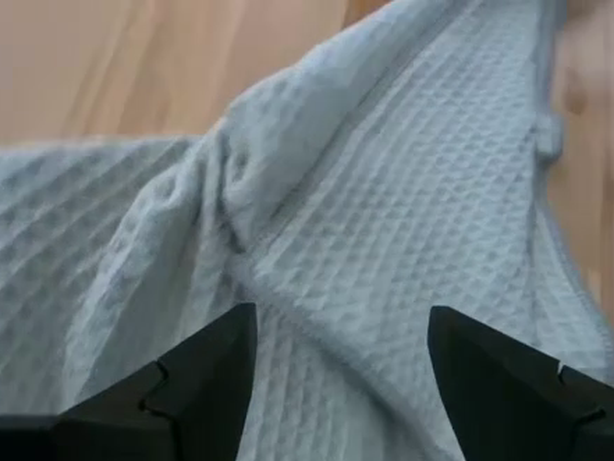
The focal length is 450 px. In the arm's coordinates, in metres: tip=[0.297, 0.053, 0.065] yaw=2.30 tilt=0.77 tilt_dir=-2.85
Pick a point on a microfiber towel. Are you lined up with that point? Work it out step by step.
Microfiber towel: pixel (347, 211)
Spot straight below the gripper: (270, 359)
Error right in the image ≈ 0.031 m
Error up in the image ≈ 0.062 m
Image right, in the arm's axes = (cos(yaw), sin(yaw)) = (cos(2.30), sin(2.30)) = (-0.666, 0.746)
Image up, in the arm's axes = (-sin(yaw), cos(yaw)) = (-0.746, -0.666)
Move = error right × image right + error up × image up = 0.031 × (-0.666, 0.746) + 0.062 × (-0.746, -0.666) = (-0.067, -0.018) m
New position = tip + move = (0.297, 0.053) + (-0.067, -0.018) = (0.230, 0.035) m
Distance to move = √((-0.067)² + (-0.018)²) = 0.069 m
Lined up (within 0.02 m)? 0.069 ≥ 0.02, so no
